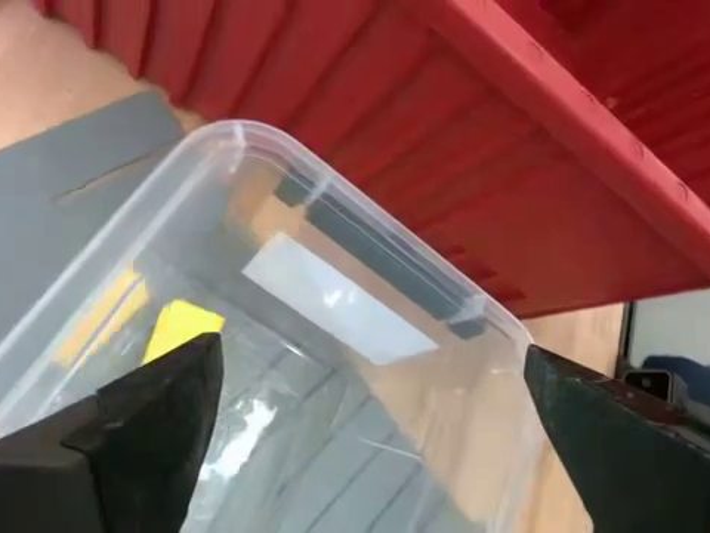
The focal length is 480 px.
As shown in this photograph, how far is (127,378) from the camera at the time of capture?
8.0 cm

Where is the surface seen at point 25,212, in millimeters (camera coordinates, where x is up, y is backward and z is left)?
(31, -264, 191)

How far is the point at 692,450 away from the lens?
0.064 metres

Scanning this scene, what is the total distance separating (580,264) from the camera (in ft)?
1.002

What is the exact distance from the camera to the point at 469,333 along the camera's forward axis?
234 mm

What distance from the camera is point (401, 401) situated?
35.9cm

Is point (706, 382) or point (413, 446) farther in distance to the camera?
point (706, 382)

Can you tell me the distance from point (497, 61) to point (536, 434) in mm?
161

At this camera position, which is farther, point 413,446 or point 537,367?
point 413,446

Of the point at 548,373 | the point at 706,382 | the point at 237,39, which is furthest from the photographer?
the point at 706,382

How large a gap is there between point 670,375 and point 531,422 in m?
0.306

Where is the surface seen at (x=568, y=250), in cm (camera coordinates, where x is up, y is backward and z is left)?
(0.9, -29.9, -12.9)

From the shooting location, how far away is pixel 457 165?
0.272 meters

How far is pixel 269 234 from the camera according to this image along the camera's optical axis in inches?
9.42

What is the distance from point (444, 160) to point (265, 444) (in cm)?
20.6

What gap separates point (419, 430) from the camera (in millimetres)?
361

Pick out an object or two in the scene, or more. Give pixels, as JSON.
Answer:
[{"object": "yellow block", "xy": [182, 329]}]

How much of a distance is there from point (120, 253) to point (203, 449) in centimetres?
8.4
